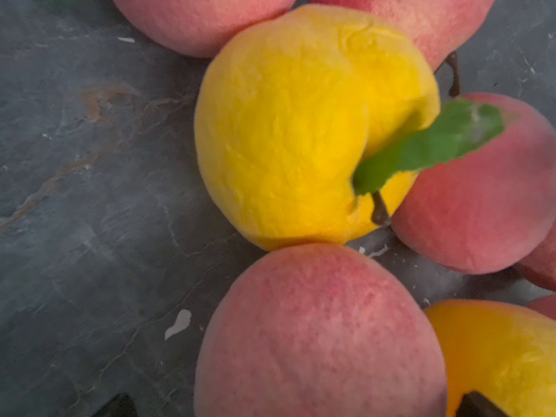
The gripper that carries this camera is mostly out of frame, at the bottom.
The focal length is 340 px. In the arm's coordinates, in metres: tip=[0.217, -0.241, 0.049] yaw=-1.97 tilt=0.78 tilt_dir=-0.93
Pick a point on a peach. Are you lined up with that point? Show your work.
Peach: at (320, 377)
Where the gripper would land if it went straight down: (296, 407)
Gap right in the picture ≈ -0.005 m (measured in the arm's xy plane; from this camera angle, the point appears right of the landing spot)
Gap up in the picture ≈ 0.013 m
Picture right, in the arm's axes = (cos(yaw), sin(yaw)) = (cos(-1.97), sin(-1.97)) = (-0.389, -0.921)
Picture up, in the arm's axes = (-sin(yaw), cos(yaw)) = (0.921, -0.389)
Move = gap right × picture right + gap up × picture up = -0.005 × (-0.389, -0.921) + 0.013 × (0.921, -0.389) = (0.014, 0.000) m
New position = tip + move = (0.217, -0.241) + (0.014, 0.000) = (0.231, -0.241) m
Length of the move = √(0.014² + 0.000²) = 0.014 m
Lined up (within 0.02 m)? 0.014 < 0.02, so yes
